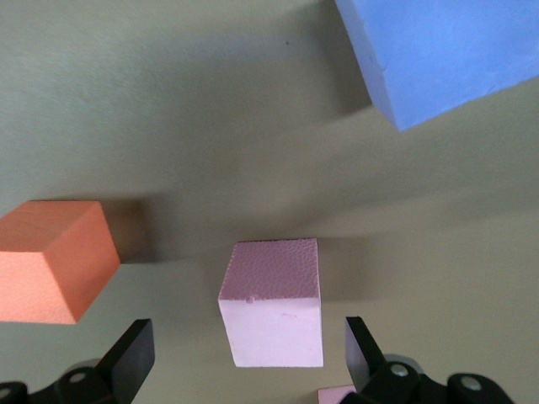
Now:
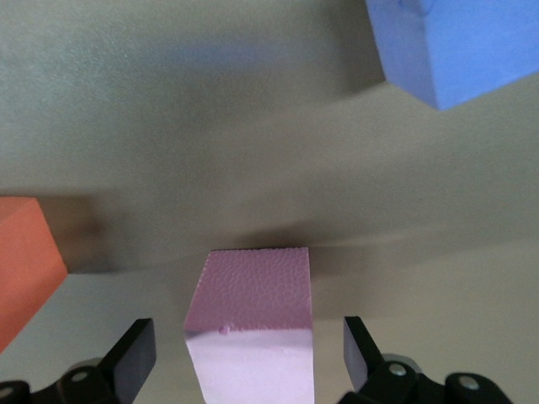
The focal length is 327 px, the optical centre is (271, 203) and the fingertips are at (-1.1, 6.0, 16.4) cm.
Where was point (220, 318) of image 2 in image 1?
[247, 292]
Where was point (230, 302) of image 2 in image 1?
[254, 280]
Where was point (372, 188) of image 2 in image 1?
[367, 189]
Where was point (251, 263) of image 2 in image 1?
[270, 251]
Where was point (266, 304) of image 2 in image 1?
[282, 281]
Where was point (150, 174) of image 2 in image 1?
[189, 181]
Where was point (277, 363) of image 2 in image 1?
[292, 327]
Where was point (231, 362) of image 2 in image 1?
[255, 327]
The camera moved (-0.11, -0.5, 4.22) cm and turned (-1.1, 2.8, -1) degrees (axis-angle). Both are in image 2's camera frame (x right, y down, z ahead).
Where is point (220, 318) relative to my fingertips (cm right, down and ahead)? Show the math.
Match in image 1: (247, 292)
Lens distortion: small
With the camera's turn undone = (247, 292) rotated by (1.1, -2.8, 1) degrees = (230, 285)
Disparity in y = 285 - 318 = -33 px
Pixels from centre = 285 - 203 = 82 px
Depth = (focal length × move down - pixels from centre × move ahead) / disparity = (327 × (-0.5) - 82 × 4.22) / (-33) = (-163.5 - 346.04) / (-33) = -509.54 / (-33) = 15.4 cm
Right of the camera = (x - centre x) × depth / focal length = (220 - 271) × 15.4 / 327 = -2.4 cm
Down from the camera = (y - centre y) × depth / focal length = (318 - 203) × 15.4 / 327 = 5.4 cm
From the fingertips = (right, down, depth) - fingertips = (-2.4, 5.4, 15.4) - (-1.1, 6.0, 16.4) = (-1.3, -0.6, -1.0) cm
Is that point where the fingertips would close? yes
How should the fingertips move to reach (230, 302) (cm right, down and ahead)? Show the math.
Match in image 1: (254, 280)
Lens distortion: small
With the camera's turn undone = (254, 280) rotated by (1.1, -2.8, 1) degrees = (237, 273)
Disparity in y = 273 - 302 = -29 px
Pixels from centre = 273 - 203 = 70 px
Depth = (focal length × move down - pixels from centre × move ahead) / disparity = (327 × (-0.5) - 70 × 4.22) / (-29) = (-163.5 - 295.4) / (-29) = -458.9 / (-29) = 15.8 cm
Right of the camera = (x - centre x) × depth / focal length = (230 - 271) × 15.8 / 327 = -2.0 cm
Down from the camera = (y - centre y) × depth / focal length = (302 - 203) × 15.8 / 327 = 4.8 cm
From the fingertips = (right, down, depth) - fingertips = (-2.0, 4.8, 15.8) - (-1.1, 6.0, 16.4) = (-0.9, -1.2, -0.6) cm
Is that point where the fingertips would close? maybe
